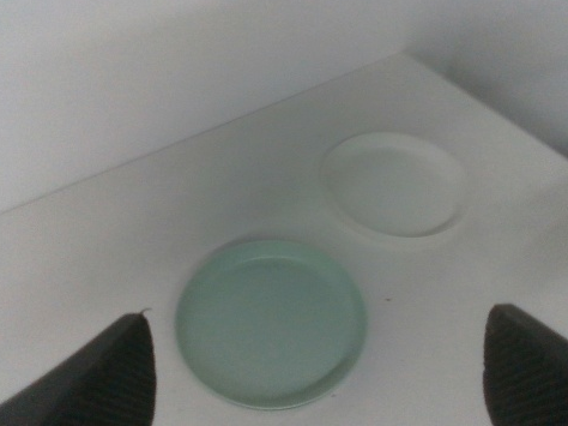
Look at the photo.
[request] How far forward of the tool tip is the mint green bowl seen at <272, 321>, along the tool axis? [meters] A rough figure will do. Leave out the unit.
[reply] 0.37
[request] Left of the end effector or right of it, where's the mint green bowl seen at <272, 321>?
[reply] left
